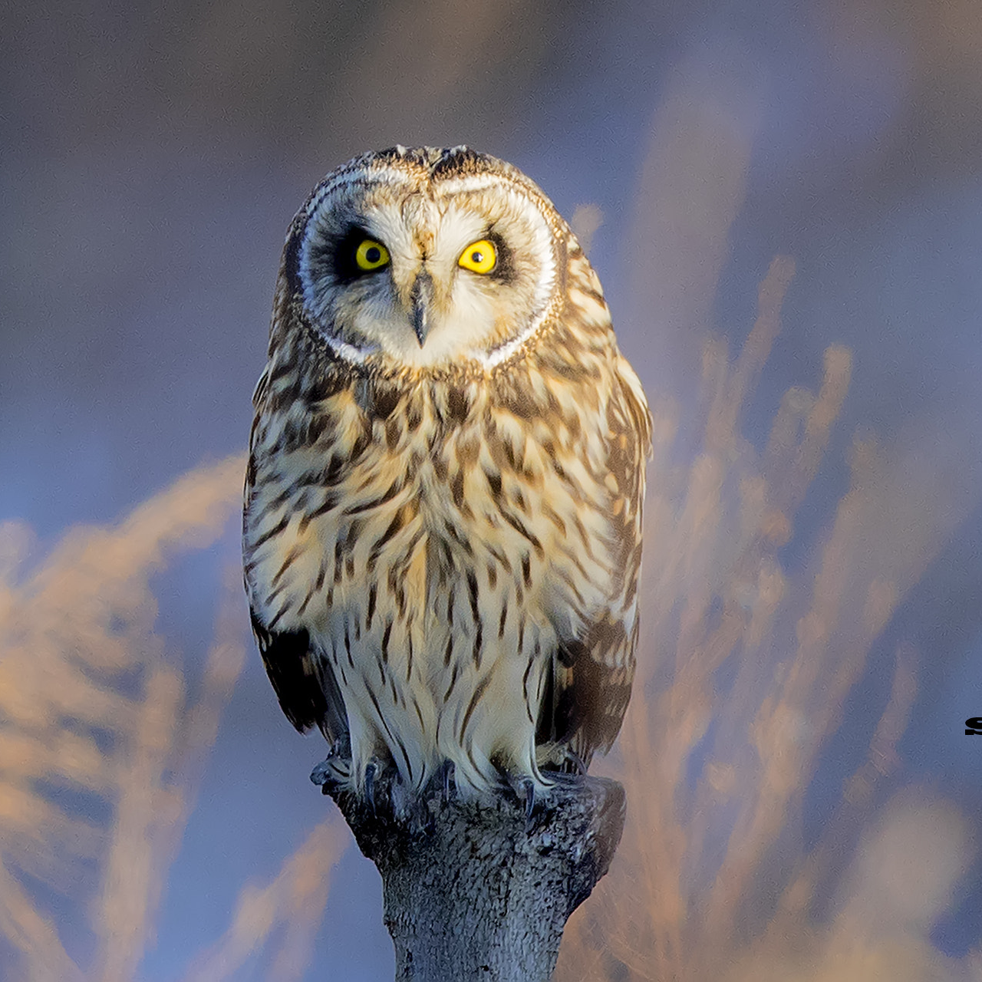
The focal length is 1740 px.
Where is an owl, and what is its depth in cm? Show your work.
Location: (443, 483)
Opposite edges: (424, 147), (460, 789)
Span in pixels = √((460 - 424)² + (789 - 147)²) = 643 px
Real span ≈ 29.5 cm
Depth = focal length × real span / span in pixels = 1740 × 29.5 / 643 = 79.8 cm
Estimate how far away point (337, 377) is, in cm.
77.4
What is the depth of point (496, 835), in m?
0.773
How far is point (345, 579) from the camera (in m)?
0.812
